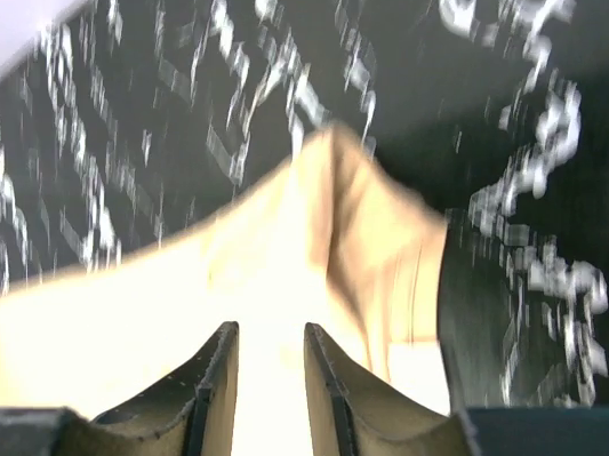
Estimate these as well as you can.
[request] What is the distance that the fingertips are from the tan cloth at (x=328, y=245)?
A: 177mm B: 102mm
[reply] B
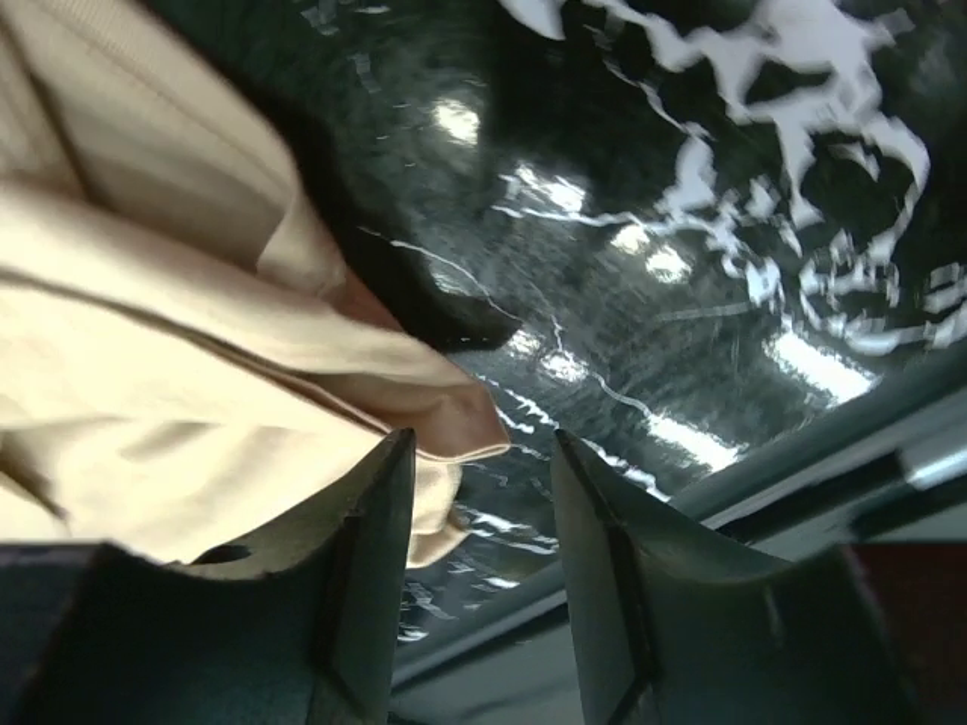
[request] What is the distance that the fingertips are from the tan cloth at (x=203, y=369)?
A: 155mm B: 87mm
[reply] B
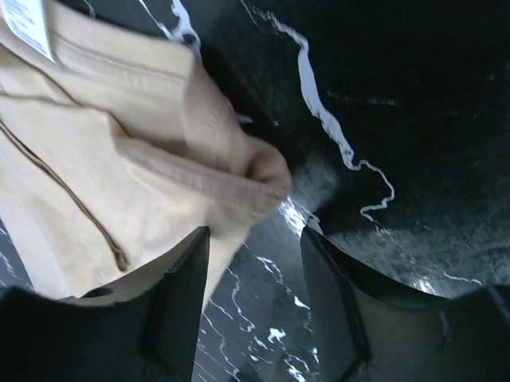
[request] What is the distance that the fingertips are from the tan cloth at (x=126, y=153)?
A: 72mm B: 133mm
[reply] A
